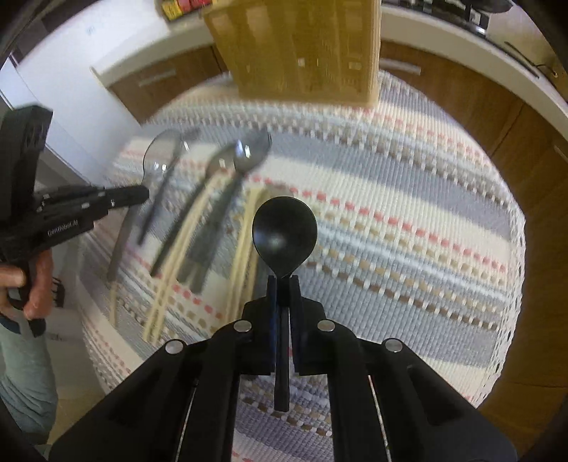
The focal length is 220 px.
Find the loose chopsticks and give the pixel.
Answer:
(245, 248)

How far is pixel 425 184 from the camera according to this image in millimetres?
167

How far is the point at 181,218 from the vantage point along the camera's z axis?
0.207m

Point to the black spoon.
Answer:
(284, 226)

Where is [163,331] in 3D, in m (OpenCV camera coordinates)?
(-0.114, 0.094, 0.169)

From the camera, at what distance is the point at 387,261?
15.4cm

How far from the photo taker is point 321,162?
0.643 feet

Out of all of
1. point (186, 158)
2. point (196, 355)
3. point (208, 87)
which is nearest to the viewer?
point (196, 355)

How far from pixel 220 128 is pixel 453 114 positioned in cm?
40.2

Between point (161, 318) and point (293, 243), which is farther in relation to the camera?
point (161, 318)

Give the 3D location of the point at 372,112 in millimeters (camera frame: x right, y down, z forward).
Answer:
(102, -136, 207)

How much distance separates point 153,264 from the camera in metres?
0.196

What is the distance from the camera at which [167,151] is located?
25.5 cm

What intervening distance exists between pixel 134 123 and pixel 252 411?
79.5 centimetres

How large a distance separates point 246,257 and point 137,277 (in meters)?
0.133

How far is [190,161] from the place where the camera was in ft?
0.770

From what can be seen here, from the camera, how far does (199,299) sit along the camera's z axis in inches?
6.85

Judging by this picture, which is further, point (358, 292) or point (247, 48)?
point (247, 48)

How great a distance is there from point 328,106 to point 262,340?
24.6 centimetres
